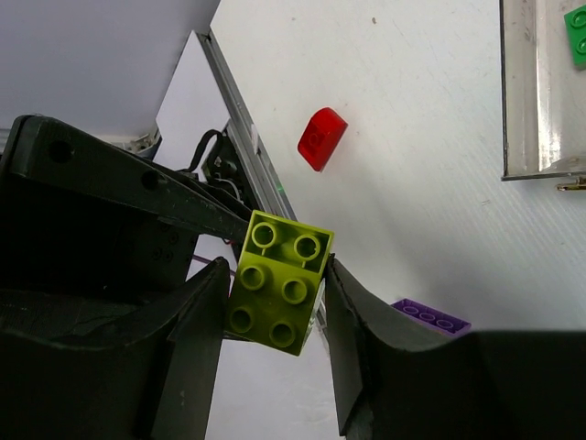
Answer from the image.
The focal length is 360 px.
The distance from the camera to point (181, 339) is 86mm.
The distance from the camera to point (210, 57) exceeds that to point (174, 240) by 381mm.
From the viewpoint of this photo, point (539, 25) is 242mm away.
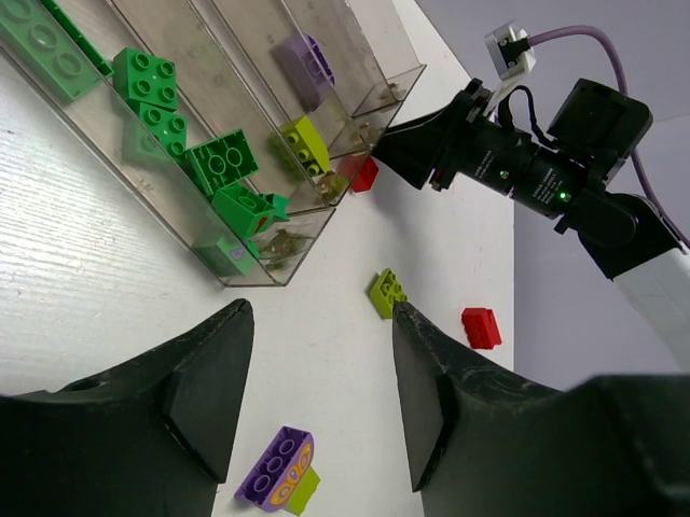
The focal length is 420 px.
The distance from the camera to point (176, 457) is 79mm.
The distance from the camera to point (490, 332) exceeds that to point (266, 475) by 306mm.
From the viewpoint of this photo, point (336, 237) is 422mm away.
